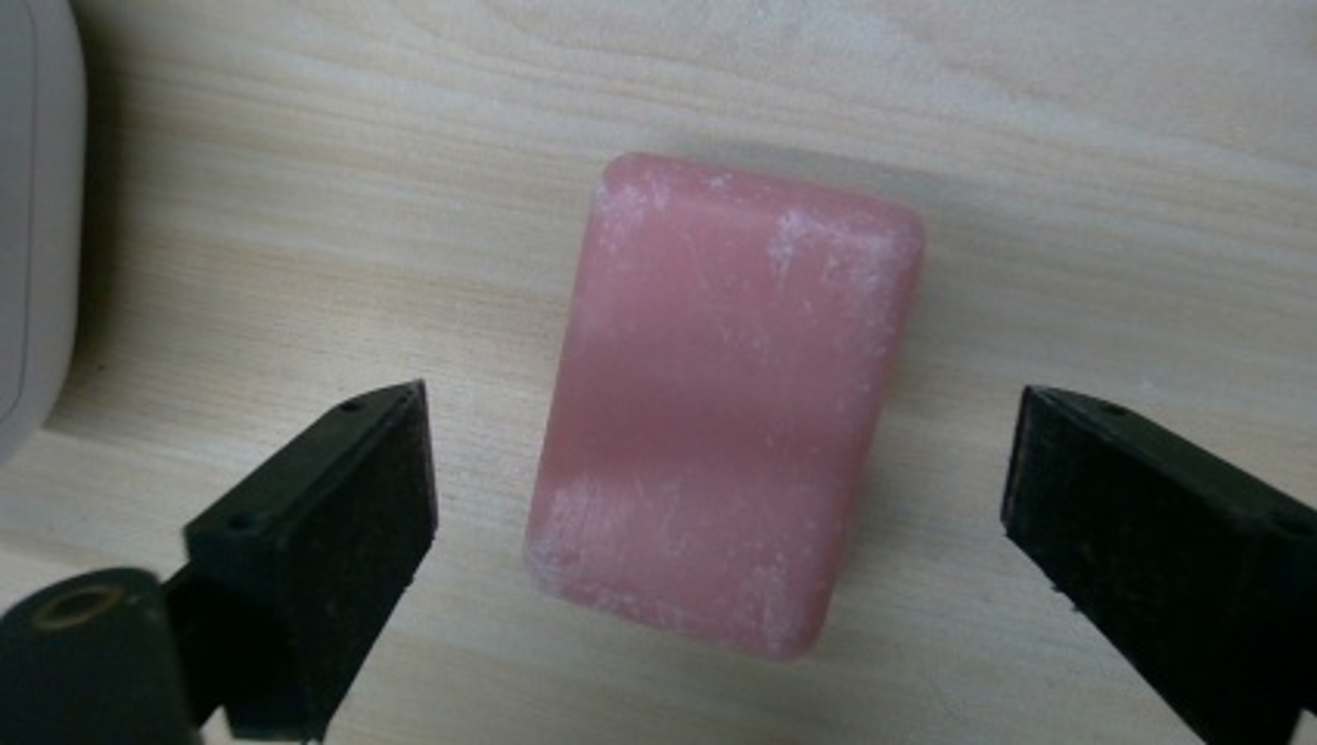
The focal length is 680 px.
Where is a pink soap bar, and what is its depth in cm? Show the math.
Location: (747, 271)
Edges: (658, 625), (770, 179)
Apparent size = √((770 − 658)² + (625 − 179)²) = 460 px
Actual size ≈ 7.4 cm
Distance from the camera = focal length × actual size ÷ apparent size = 680 × 7.4 ÷ 460 = 10.9 cm
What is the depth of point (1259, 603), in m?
0.061
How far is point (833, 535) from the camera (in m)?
0.105
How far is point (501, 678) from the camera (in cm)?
15.1
